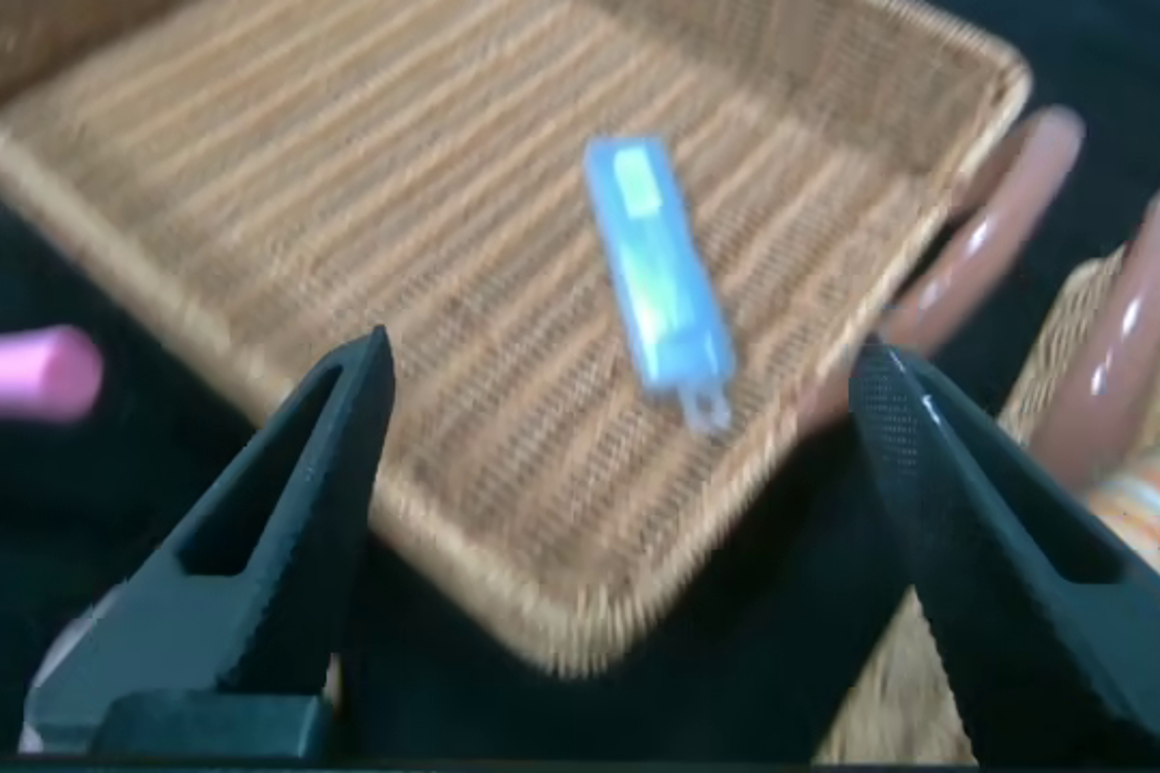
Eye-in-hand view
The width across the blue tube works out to 1.4 in.
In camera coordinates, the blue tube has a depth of 10.7 in.
